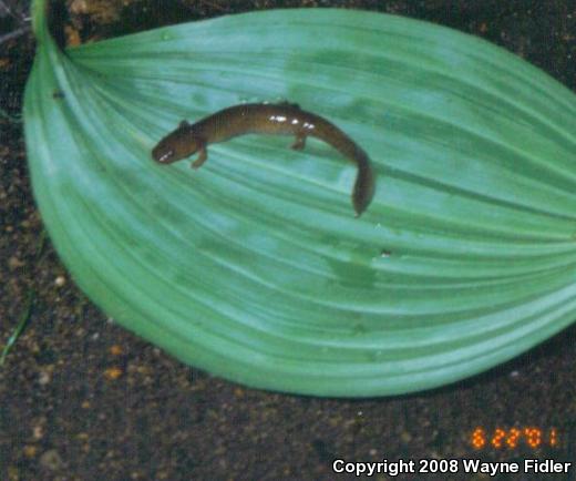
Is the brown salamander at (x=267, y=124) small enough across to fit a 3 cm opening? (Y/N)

Y.

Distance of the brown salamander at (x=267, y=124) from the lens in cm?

52.0 cm.

